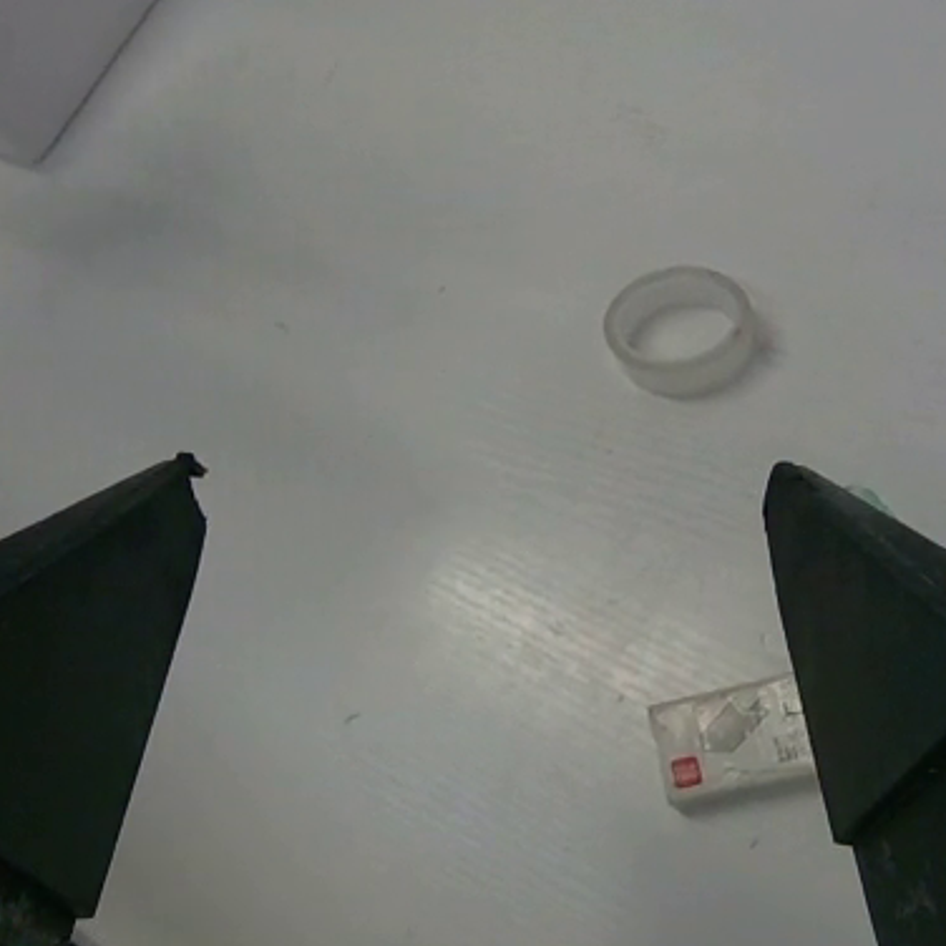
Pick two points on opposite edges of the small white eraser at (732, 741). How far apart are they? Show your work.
Actual size ≈ 3.0 cm
Edge pixels: (719, 689), (744, 789)
Size in pixels = sqrt((744 - 719)^2 + (789 - 689)^2) = 103 px
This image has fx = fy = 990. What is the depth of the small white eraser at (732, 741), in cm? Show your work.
Depth = focal length * actual size / size in pixels = 990 * 3.0 / 103 = 28.8 cm
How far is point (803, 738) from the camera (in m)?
0.29
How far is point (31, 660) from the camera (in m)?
0.10
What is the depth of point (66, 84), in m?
0.55
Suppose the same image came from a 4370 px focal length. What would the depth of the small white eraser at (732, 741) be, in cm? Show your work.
Depth = focal length * actual size / size in pixels = 4370 * 3.0 / 103 = 127.3 cm
